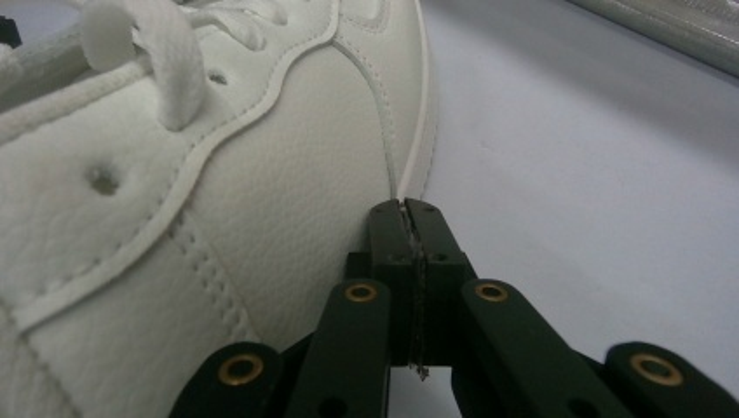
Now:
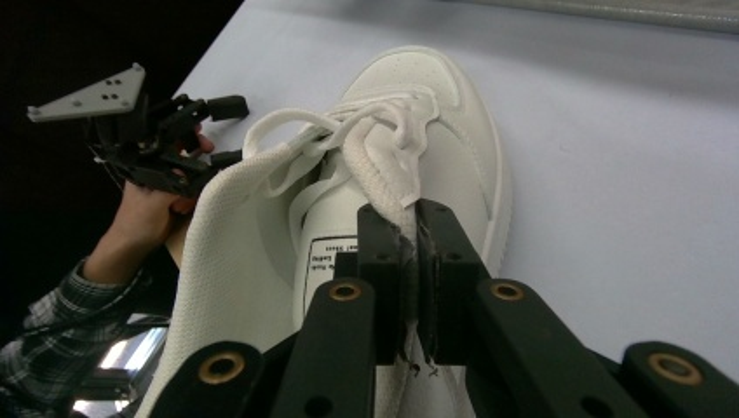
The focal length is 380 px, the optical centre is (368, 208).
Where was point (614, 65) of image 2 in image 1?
[563, 55]
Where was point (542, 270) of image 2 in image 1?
hidden
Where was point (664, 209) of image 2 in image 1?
[599, 256]
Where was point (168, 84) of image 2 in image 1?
out of view
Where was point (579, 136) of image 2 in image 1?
[509, 133]
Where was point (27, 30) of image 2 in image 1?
out of view
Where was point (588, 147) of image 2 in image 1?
[518, 150]
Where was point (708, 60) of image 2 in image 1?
[664, 80]
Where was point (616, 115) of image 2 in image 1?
[557, 118]
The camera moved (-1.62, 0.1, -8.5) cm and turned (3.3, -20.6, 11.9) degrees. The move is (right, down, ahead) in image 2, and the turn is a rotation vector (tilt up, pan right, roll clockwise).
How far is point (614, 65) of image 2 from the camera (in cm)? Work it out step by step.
Match in image 1: (563, 55)
Lens distortion: small
With the camera's turn undone = (563, 55) rotated by (-3.3, 20.6, -11.9) degrees = (725, -23)
Shift in x = 725 - 614 = 111 px
Pixels from centre = 725 - 368 = 357 px
Depth = (focal length * move right - pixels from centre * move ahead) / shift = (380 * (-1.62) - 357 * (-8.5)) / 111 = (-615.6 - (-3034.5)) / 111 = 2418.9 / 111 = 21.8 cm
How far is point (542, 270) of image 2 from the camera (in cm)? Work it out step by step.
Match in image 1: hidden, so can't triangulate
Depth: about 19.9 cm
